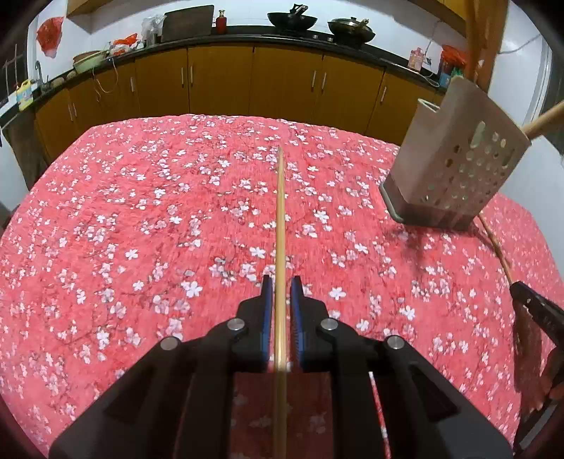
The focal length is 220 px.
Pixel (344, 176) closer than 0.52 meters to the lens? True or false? true
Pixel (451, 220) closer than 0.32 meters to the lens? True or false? true
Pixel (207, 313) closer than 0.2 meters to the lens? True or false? true
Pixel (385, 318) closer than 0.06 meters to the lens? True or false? false
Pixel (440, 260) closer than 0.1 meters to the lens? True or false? false
